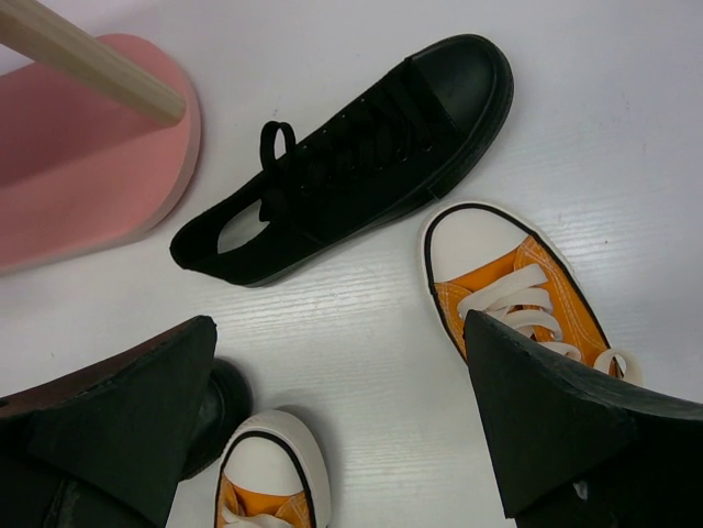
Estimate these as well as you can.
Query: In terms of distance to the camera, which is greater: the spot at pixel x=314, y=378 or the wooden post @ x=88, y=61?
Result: spot at pixel x=314, y=378
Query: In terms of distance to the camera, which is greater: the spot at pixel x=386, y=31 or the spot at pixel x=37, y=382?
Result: spot at pixel x=37, y=382
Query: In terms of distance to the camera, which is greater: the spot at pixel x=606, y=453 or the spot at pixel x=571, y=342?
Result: spot at pixel x=571, y=342
